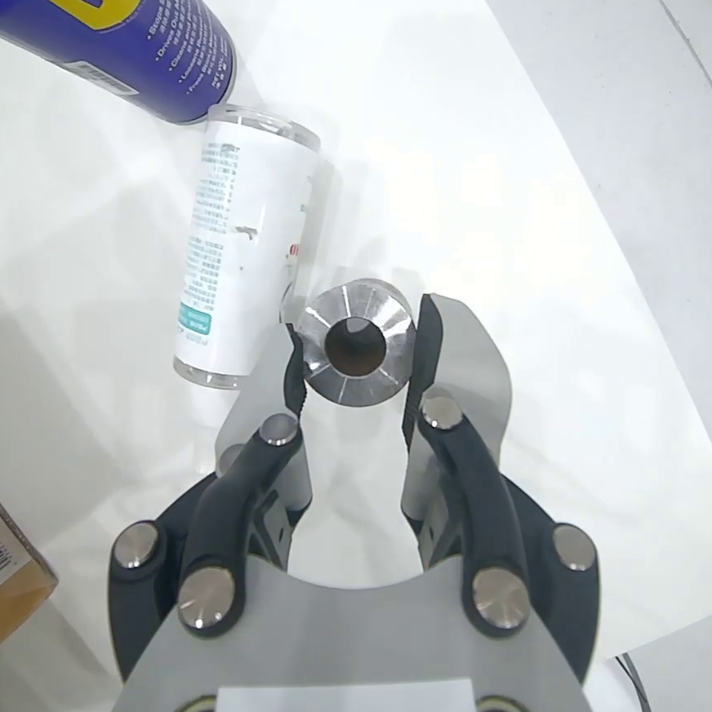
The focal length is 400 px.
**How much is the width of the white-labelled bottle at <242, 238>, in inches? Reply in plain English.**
Width-wise, the white-labelled bottle at <242, 238> comes in at 1.4in.

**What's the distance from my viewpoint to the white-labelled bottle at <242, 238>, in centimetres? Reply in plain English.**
Looking through the camera, the white-labelled bottle at <242, 238> is about 12.4cm away.

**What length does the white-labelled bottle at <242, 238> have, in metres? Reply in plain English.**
The longest visible dimension of the white-labelled bottle at <242, 238> is 0.091m.

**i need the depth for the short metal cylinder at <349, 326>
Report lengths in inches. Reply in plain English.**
The z-distance from the camera to the short metal cylinder at <349, 326> is 4.5in.

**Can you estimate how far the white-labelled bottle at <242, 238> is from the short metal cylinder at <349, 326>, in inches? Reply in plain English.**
Going straight from the short metal cylinder at <349, 326> to the white-labelled bottle at <242, 238> covers 1.7in.

